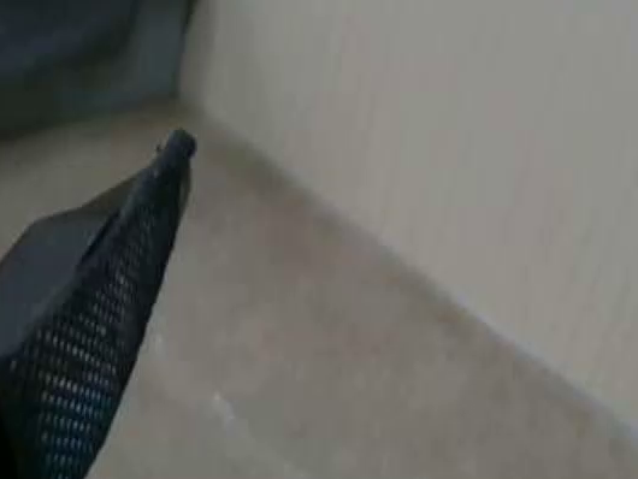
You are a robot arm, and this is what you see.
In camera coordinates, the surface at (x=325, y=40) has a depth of 0.975 m.
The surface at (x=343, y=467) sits 0.638 m from the camera.
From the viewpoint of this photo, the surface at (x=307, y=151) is 1.039 m away.
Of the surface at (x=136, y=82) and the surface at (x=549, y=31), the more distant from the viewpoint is the surface at (x=136, y=82).
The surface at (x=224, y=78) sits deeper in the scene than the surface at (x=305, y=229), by 0.151 m.
